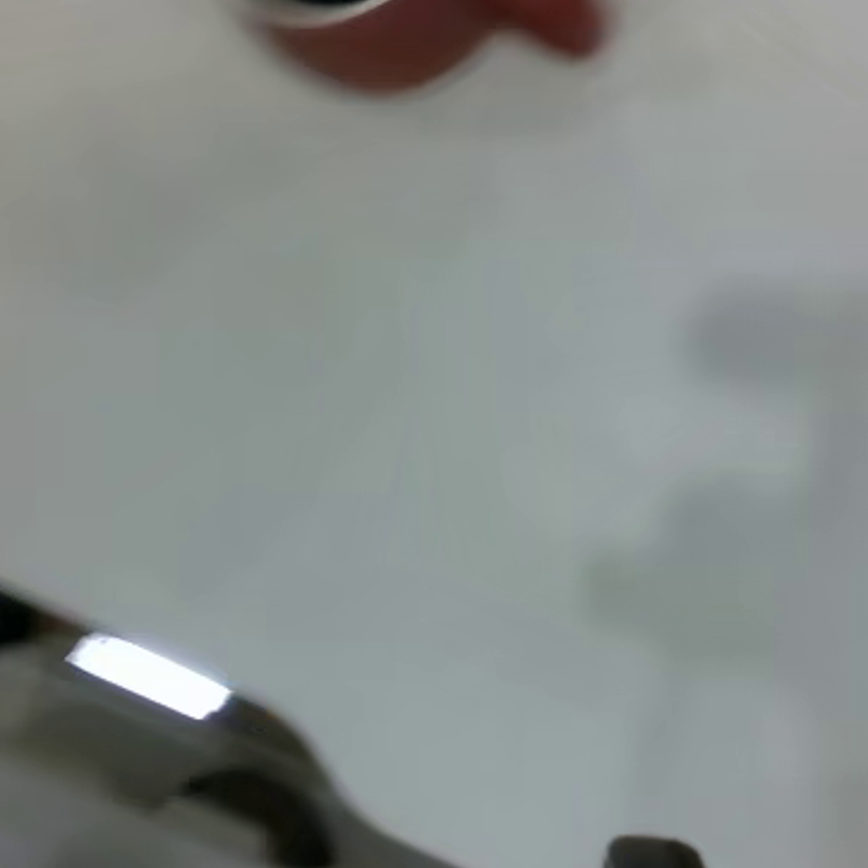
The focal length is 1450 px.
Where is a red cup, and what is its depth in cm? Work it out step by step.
Location: (396, 37)
Endpoints: (252, 21), (603, 21)
Span in the image = 603 − 252 = 351 px
Physical span ≈ 10.0 cm
Distance = focal length × physical span / span in the image = 1450 × 10.0 / 351 = 41.3 cm
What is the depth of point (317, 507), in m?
0.518
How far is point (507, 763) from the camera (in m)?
0.516
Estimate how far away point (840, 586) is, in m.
0.488
